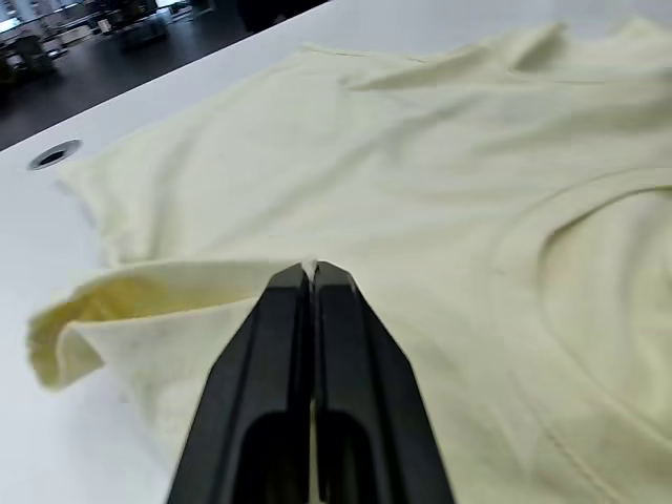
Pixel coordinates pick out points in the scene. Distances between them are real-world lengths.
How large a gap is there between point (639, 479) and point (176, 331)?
15.0 centimetres

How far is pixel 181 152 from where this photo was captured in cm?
29.1

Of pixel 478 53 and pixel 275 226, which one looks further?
pixel 478 53

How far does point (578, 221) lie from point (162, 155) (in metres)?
0.319

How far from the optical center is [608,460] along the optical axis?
0.307 feet

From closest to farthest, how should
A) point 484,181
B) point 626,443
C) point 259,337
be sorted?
point 259,337 < point 626,443 < point 484,181

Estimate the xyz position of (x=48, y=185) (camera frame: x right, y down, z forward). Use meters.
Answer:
(-0.289, -0.082, 0.320)

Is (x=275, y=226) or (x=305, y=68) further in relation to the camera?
(x=305, y=68)

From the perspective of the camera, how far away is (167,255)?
197mm

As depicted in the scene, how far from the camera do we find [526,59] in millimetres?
287

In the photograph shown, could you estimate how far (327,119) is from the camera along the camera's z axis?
0.290m

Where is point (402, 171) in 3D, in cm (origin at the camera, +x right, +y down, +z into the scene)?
(4.7, -6.6, 22.0)

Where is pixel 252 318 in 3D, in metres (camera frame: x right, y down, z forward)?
(-0.018, 0.011, 0.069)

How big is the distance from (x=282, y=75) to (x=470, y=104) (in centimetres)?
23.0

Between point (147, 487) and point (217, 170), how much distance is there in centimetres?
22.5

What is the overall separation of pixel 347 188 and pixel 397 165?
0.139 ft

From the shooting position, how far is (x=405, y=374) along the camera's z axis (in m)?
0.062

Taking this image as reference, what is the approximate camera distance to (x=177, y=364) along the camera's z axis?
0.109m

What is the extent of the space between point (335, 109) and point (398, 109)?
2.40 inches

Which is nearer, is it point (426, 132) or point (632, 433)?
point (632, 433)

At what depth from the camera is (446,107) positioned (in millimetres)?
260

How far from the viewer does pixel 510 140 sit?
0.716ft

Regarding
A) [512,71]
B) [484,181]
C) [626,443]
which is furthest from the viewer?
[512,71]
